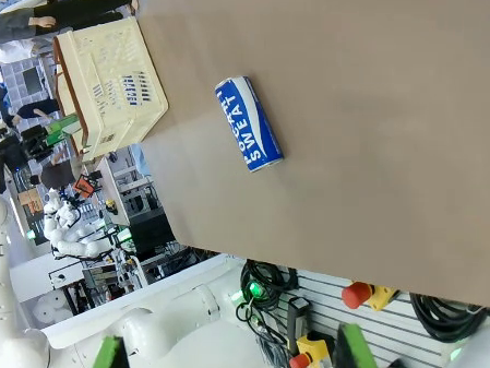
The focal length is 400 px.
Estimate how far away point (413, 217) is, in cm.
35.7
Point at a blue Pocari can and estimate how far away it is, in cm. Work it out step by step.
Location: (261, 152)
Edge pixels: (230, 79), (266, 165)
Apparent size = √((266 − 230)² + (165 − 79)²) = 93 px
Real size ≈ 12.7 cm
Depth = focal length × real size / apparent size = 400 × 12.7 / 93 = 54.6 cm
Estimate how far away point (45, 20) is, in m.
2.195
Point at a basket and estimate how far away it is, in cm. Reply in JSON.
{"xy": [112, 85], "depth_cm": 79.5}
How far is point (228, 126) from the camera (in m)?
0.638
